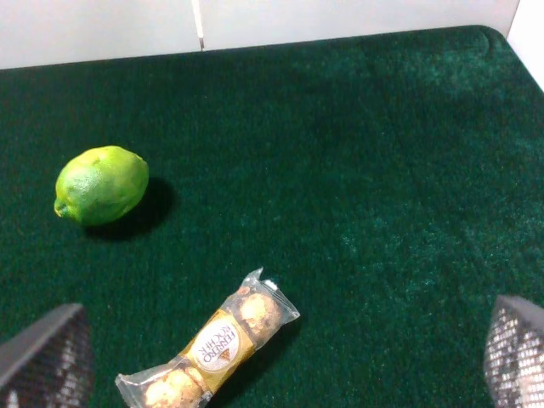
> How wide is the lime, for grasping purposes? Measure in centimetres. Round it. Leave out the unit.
7
